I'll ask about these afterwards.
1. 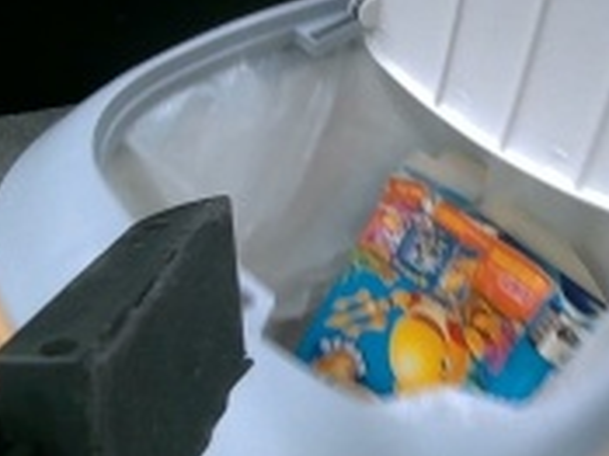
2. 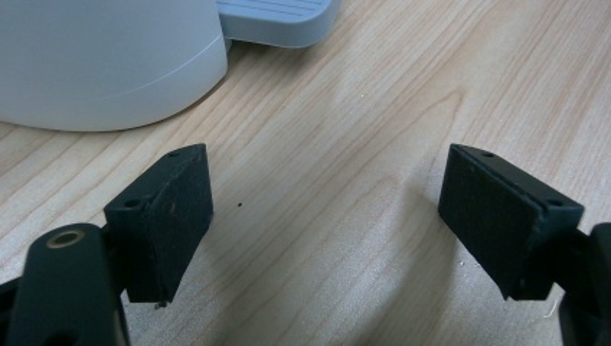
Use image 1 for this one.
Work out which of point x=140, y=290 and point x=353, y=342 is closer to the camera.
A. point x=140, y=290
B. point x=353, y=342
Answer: A.
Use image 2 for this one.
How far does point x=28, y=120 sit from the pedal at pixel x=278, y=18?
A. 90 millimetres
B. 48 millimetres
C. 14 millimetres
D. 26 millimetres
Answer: A.
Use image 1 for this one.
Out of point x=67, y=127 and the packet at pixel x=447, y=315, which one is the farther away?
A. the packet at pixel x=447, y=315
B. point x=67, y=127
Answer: A.
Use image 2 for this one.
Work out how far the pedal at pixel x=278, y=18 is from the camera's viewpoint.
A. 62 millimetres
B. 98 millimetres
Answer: B.
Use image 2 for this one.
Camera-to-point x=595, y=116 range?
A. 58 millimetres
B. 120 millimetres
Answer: B.
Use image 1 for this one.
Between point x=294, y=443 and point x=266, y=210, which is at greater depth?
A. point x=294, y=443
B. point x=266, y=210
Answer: B.
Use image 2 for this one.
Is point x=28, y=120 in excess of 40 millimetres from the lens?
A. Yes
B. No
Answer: A.
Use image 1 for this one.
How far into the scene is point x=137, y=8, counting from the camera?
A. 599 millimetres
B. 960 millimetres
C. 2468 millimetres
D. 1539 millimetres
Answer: D.
